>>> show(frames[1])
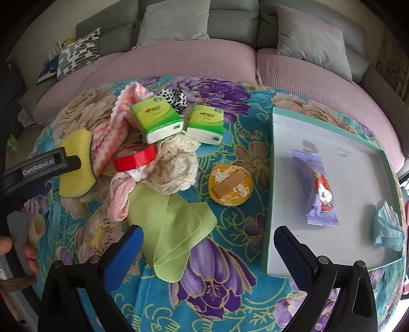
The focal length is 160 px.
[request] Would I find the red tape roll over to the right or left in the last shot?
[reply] left
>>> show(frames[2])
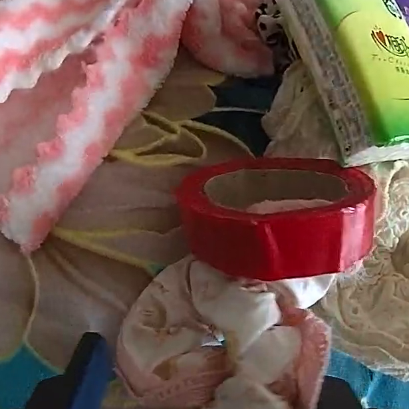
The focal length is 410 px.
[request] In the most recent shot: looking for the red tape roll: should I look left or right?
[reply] right
